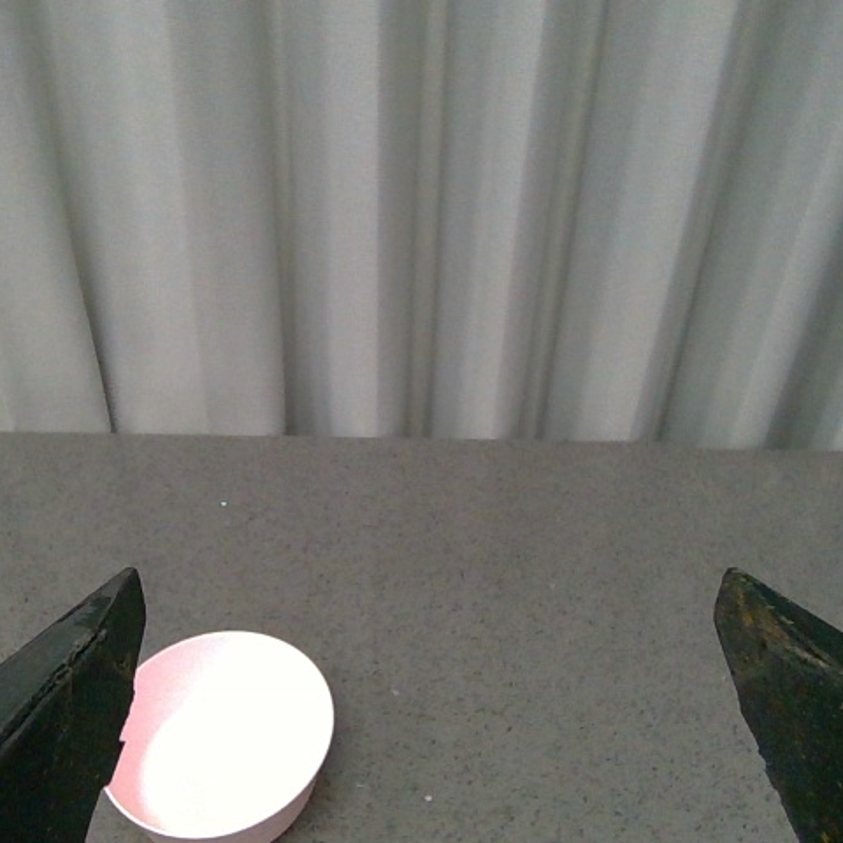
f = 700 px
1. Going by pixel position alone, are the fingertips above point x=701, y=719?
yes
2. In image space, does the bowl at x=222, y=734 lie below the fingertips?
yes
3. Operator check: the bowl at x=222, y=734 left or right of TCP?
left
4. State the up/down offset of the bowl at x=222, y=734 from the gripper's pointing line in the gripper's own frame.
down by 29.7 centimetres
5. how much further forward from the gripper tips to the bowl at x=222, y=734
19.3 centimetres
